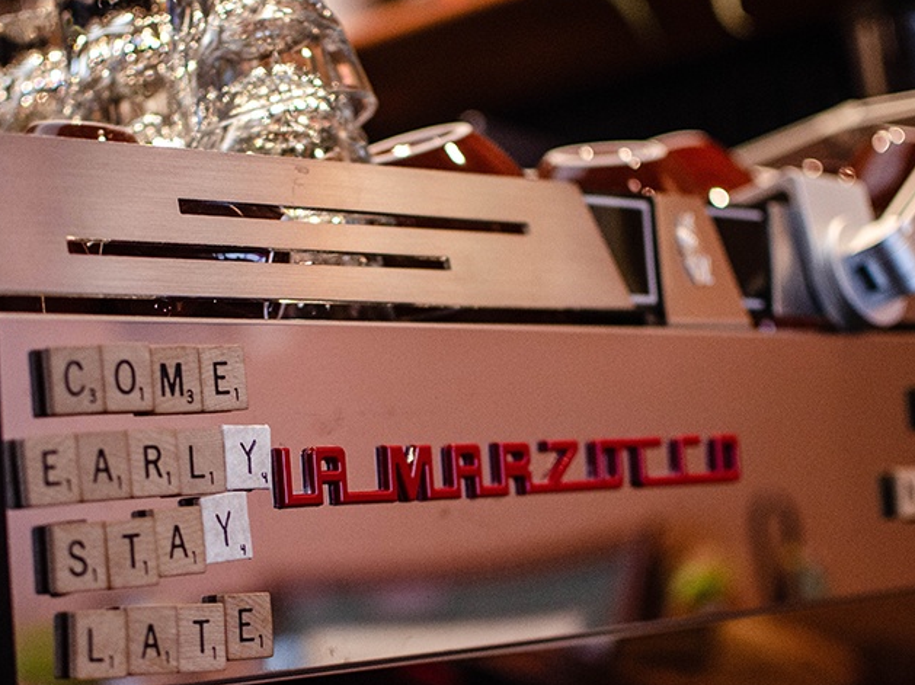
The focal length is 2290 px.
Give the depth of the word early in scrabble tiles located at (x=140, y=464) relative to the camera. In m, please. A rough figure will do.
The word early in scrabble tiles located at (x=140, y=464) sits about 0.73 meters away.

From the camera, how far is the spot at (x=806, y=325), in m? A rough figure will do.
Its depth is about 0.98 meters.

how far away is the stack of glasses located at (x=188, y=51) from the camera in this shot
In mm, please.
It's roughly 875 millimeters from the lens.

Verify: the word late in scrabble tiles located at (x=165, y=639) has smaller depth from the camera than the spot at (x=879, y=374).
Yes.

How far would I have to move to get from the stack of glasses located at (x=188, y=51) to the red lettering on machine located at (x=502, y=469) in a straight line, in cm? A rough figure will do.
I'd say 20 centimeters.

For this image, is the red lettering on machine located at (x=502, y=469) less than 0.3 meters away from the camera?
No.

